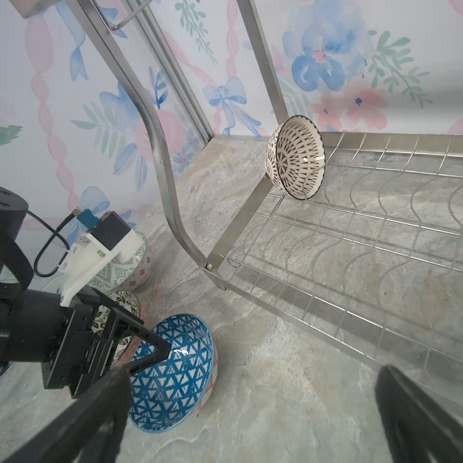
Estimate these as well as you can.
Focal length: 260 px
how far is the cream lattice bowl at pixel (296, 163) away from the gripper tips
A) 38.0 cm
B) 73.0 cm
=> A) 38.0 cm
